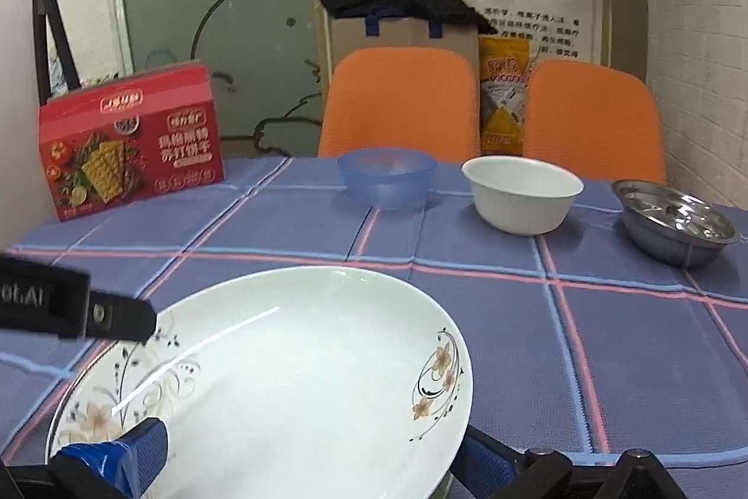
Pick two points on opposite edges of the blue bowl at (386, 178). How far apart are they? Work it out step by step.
Actual span ≈ 8.8 cm
Opposite edges: (342, 179), (434, 179)
Apparent span = 434 - 342 = 92 px
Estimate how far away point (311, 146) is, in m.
1.52
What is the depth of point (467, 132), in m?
0.82
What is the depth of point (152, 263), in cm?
36.6
